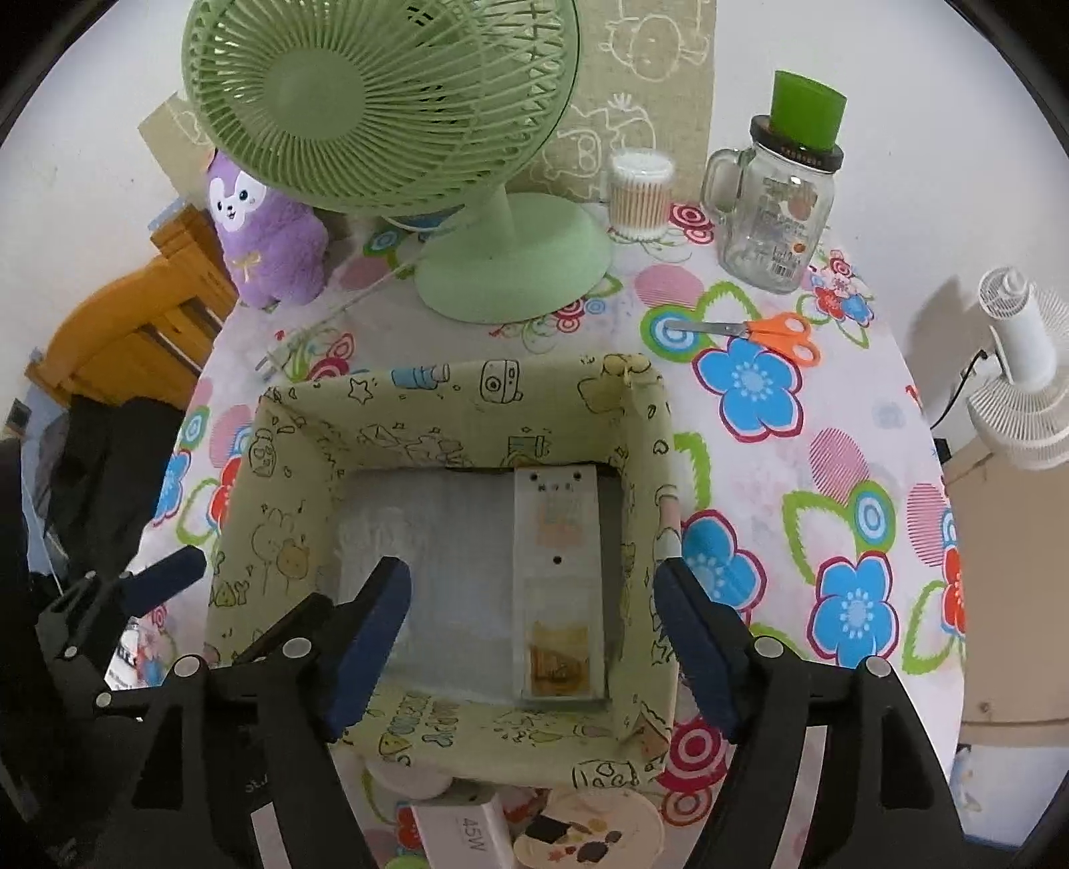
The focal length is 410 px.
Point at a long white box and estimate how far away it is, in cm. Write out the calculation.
Position in the image: (557, 573)
Endpoints: (512, 585), (602, 585)
Size in the image = 602 - 512 = 90 px
Real size ≈ 4.3 cm
Distance from the camera = focal length × real size / size in the image = 410 × 4.3 / 90 = 19.6 cm
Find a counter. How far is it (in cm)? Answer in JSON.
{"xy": [769, 427], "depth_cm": 24.0}
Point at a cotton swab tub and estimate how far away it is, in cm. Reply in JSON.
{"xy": [640, 194], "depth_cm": 28.3}
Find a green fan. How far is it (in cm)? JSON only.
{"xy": [400, 121], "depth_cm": 12.6}
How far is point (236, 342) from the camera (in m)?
0.357
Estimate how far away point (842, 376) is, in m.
0.247
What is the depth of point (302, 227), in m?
0.302
